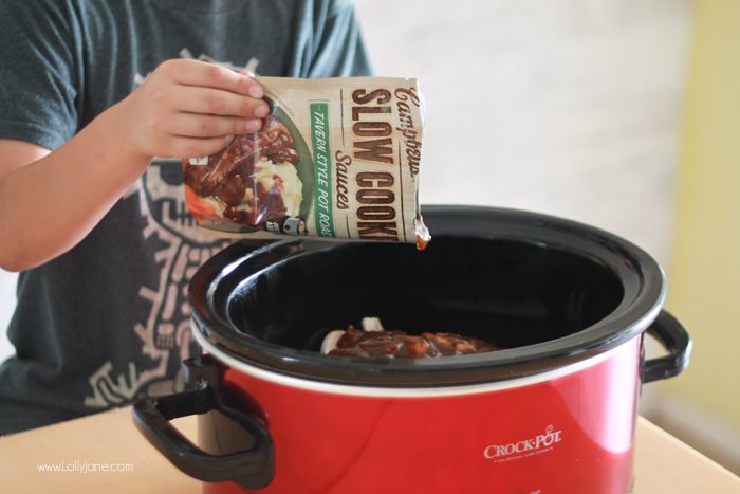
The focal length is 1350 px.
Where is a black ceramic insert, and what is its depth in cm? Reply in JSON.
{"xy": [431, 292], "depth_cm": 109.7}
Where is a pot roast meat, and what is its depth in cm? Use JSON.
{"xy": [407, 345], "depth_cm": 98.9}
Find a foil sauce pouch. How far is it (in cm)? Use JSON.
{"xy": [320, 164], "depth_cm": 92.8}
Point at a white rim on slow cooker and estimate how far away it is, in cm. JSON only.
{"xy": [414, 390], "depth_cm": 82.3}
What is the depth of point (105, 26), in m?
1.256
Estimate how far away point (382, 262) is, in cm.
108.7
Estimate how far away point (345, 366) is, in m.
0.823
